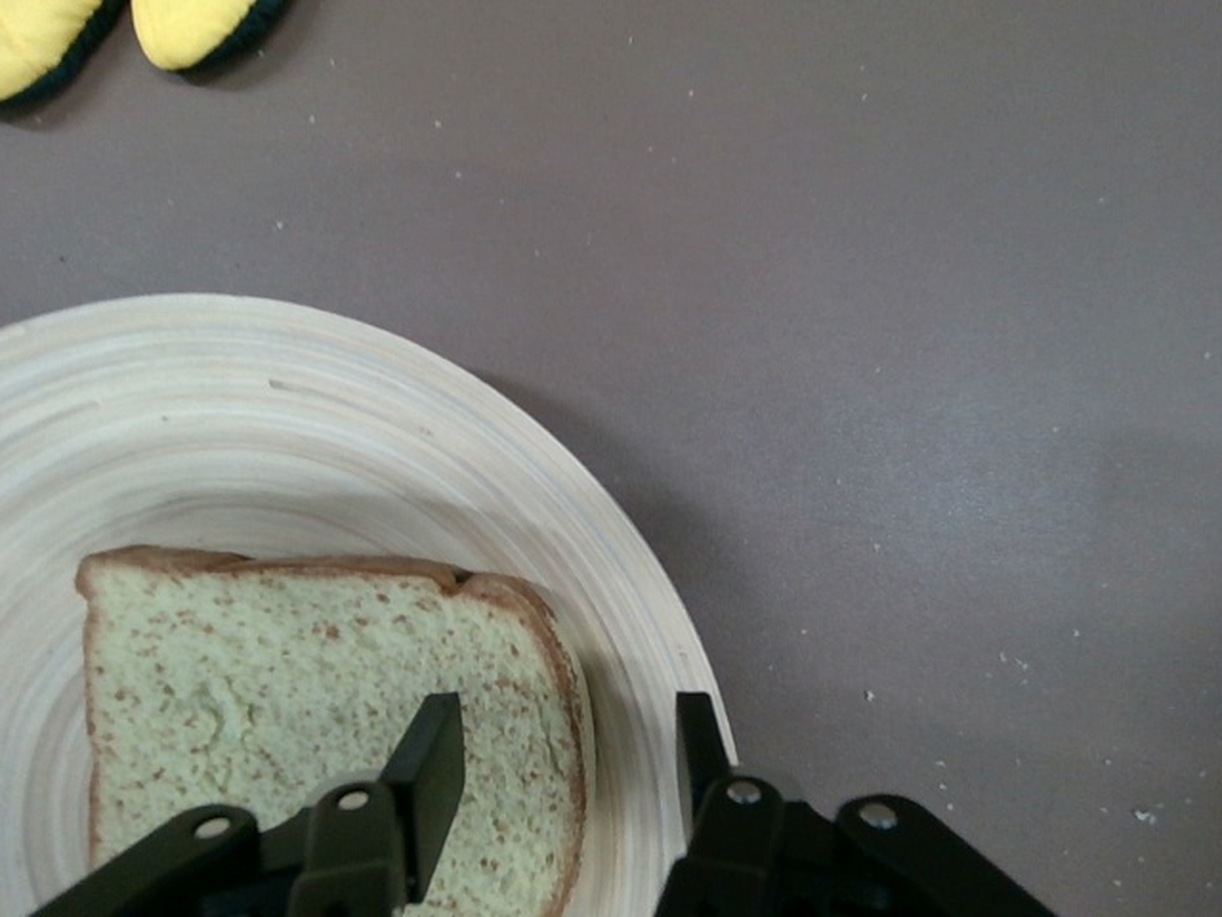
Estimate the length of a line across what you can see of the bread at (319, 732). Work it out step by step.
Actual size ~ 14.2 cm
Edges: (87, 721), (593, 745)
Size in pixels = sqrt((593 - 87)**2 + (745 - 721)**2) = 507 px
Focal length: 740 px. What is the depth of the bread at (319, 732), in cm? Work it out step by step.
Distance from the camera = focal length * actual size / size in pixels = 740 * 14.2 / 507 = 20.7 cm
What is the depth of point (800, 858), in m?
0.106
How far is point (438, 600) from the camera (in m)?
0.196
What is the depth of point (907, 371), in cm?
22.4
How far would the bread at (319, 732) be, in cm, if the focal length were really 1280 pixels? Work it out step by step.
Distance from the camera = focal length * actual size / size in pixels = 1280 * 14.2 / 507 = 35.9 cm
